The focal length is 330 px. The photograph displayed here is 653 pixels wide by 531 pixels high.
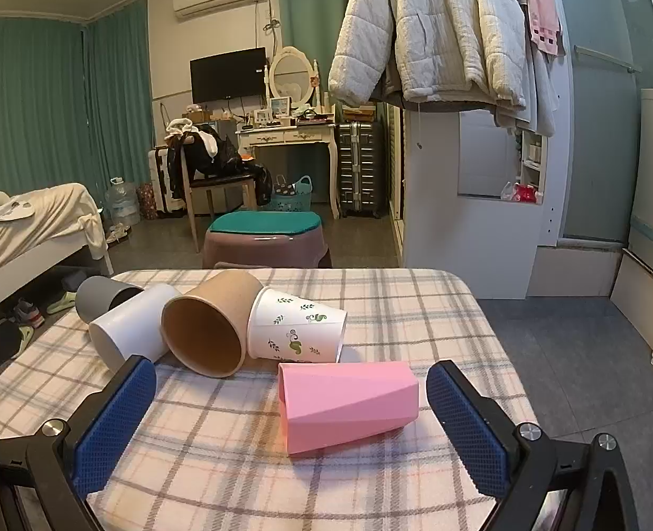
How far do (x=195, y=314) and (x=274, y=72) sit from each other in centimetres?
266.2

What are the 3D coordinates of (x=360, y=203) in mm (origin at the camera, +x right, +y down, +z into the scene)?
(254, -463, 2400)

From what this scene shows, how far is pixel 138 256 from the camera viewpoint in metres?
1.93

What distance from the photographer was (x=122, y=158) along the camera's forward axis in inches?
117.80

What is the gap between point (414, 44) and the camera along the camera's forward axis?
77.6cm

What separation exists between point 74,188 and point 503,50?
199.7 cm

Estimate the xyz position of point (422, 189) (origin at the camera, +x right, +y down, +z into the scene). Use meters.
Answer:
(0.368, -0.286, 1.182)

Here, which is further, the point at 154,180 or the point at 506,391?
the point at 154,180

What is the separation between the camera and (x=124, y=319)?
26.4 cm

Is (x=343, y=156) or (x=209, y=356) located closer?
(x=209, y=356)

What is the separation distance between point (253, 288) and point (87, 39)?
4371mm

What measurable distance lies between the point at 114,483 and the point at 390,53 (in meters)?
1.14

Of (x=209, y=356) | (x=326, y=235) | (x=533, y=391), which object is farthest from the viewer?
(x=326, y=235)

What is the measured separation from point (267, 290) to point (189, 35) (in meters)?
3.25

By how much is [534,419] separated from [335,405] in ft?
0.60

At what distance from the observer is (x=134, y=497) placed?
0.522 ft

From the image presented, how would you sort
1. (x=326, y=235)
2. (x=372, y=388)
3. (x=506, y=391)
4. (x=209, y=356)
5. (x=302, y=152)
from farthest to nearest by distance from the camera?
(x=302, y=152) → (x=326, y=235) → (x=209, y=356) → (x=506, y=391) → (x=372, y=388)

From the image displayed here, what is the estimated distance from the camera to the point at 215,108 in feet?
8.61

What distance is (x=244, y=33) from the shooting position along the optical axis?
229.1 centimetres

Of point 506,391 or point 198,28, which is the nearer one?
point 506,391

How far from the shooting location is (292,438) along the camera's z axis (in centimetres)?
18.8

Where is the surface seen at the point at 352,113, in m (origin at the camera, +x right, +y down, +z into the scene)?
(0.204, -1.093, 2.169)

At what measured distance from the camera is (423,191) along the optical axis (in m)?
1.18
